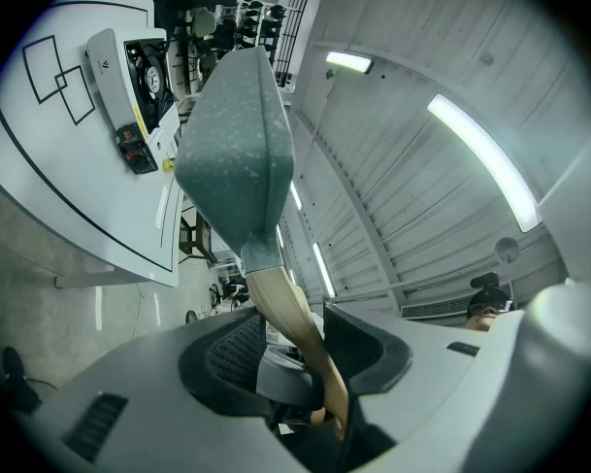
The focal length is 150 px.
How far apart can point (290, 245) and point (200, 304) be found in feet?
10.73

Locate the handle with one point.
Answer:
(284, 309)

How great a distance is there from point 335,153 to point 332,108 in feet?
3.23

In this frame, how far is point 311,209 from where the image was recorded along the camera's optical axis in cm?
393.3

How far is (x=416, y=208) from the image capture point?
1473mm

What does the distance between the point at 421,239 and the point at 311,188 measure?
2844mm

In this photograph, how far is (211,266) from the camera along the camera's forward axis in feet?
11.60

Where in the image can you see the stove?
[145,75]

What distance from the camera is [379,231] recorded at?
6.772ft

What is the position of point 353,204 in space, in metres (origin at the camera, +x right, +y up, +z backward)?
(0.945, 0.519, -2.260)

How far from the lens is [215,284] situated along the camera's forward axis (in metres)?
3.64

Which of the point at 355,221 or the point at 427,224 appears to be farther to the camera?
the point at 355,221

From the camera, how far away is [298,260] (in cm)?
492.4

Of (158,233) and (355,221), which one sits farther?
(355,221)

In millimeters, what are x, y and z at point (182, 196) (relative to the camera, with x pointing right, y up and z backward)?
(-569, 202, -618)

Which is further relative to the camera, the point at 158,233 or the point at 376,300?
the point at 376,300

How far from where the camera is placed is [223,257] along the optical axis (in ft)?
5.67

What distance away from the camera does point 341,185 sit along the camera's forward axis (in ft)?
8.00

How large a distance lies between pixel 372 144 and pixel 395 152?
1.460ft
